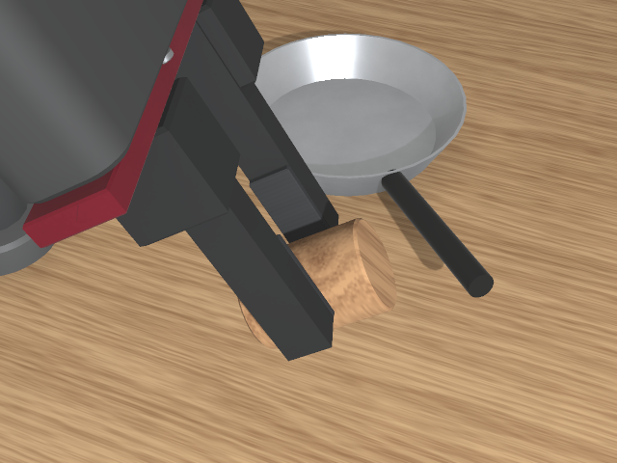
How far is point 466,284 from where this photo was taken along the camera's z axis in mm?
653

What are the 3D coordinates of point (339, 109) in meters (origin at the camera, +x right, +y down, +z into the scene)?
(0.034, -0.131, 0.912)

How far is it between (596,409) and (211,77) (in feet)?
1.720

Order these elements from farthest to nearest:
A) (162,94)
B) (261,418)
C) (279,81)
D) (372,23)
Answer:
1. (372,23)
2. (279,81)
3. (261,418)
4. (162,94)

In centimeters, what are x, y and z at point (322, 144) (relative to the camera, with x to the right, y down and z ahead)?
(1.4, -9.0, 87.2)

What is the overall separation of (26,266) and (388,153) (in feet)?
1.198

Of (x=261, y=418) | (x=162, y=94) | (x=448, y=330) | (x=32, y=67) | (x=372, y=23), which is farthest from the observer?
(x=372, y=23)

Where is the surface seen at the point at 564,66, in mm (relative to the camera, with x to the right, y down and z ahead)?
(292, -188, 965)

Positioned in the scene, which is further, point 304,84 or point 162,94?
point 304,84

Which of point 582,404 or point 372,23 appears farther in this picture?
point 372,23

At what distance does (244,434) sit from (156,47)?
1.661 ft

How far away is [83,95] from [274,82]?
794 mm

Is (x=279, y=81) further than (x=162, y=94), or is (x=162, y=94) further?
(x=279, y=81)

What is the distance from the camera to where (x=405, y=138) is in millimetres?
875

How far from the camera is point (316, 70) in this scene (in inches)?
37.22

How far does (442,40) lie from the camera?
1.008 m

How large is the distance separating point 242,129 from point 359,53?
736 millimetres

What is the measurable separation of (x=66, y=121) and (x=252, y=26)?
0.103m

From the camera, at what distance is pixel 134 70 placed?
0.160m

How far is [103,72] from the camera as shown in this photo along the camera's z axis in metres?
0.150

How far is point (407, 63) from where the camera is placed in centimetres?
92.5

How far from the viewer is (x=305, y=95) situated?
3.056 feet

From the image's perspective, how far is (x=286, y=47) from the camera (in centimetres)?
92.7
